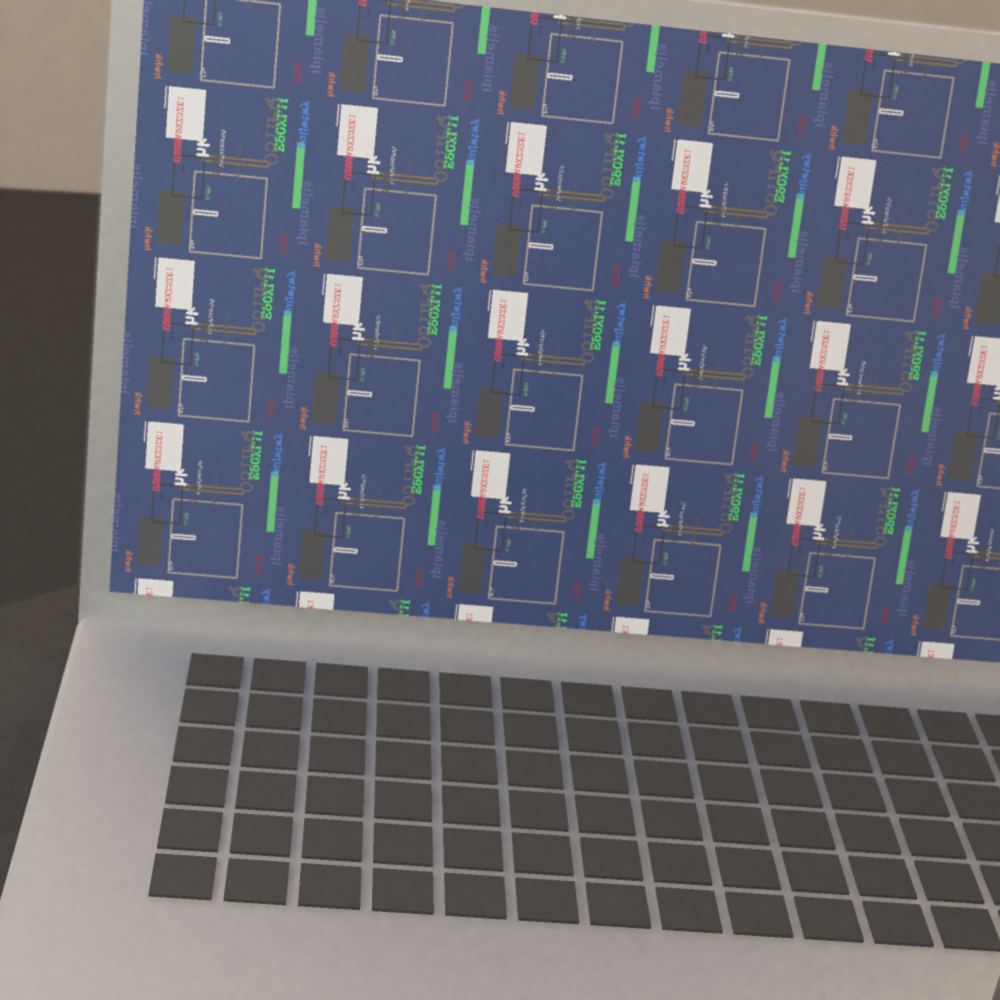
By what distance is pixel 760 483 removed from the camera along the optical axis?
60.0 centimetres

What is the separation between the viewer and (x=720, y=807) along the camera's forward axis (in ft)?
1.80

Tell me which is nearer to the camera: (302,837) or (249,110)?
(302,837)

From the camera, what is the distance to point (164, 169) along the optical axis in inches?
22.14

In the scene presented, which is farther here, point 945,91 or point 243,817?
point 945,91

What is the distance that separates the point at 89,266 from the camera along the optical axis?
9.909 ft

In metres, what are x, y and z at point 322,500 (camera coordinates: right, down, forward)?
(-0.055, 0.000, 0.592)

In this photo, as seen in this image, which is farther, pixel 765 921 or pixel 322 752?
pixel 322 752

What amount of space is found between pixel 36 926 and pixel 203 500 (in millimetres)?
158

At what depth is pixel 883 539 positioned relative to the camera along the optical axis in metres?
0.61

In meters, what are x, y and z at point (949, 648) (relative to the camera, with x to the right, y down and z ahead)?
(0.145, 0.048, 0.619)

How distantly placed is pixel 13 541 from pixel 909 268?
1829 millimetres

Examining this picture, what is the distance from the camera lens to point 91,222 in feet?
10.44

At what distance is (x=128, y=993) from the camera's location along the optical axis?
1.500ft

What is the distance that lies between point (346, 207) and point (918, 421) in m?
0.19

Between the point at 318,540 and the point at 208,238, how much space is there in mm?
99

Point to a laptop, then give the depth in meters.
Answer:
(532, 513), 0.598 meters

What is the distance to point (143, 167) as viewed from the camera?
22.12 inches
